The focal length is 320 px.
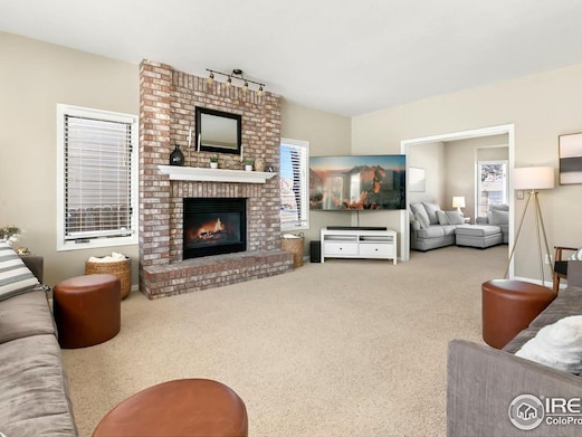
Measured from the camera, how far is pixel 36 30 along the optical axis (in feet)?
9.76

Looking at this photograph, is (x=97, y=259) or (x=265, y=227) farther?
(x=265, y=227)

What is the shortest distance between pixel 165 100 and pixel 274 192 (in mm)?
1981

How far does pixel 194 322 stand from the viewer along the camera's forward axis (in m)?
2.82

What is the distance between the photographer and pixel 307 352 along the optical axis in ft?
7.43

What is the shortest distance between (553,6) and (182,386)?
375cm

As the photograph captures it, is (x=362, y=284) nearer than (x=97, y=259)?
No

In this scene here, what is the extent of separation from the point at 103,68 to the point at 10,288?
259 cm

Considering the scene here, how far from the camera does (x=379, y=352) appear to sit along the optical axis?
2.26 meters

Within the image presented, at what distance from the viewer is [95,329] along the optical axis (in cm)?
234

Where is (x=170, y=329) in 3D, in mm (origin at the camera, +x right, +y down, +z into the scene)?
(-1005, 916, 2670)

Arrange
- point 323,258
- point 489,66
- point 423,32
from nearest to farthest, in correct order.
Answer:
point 423,32, point 489,66, point 323,258

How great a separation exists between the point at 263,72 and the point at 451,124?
300 centimetres

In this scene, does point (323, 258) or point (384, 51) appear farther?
point (323, 258)

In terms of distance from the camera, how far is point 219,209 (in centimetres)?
452

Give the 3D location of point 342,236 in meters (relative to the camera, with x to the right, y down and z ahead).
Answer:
(0.87, 0.30, 5.47)

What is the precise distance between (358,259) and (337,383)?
395 centimetres

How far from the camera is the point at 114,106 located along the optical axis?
3.62 metres

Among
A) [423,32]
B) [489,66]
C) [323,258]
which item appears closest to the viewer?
[423,32]

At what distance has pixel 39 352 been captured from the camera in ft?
4.70

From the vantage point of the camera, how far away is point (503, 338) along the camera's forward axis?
2213mm

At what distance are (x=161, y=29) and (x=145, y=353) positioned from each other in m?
2.82

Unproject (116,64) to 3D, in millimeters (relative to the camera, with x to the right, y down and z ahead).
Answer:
(-1998, -1768, 3617)
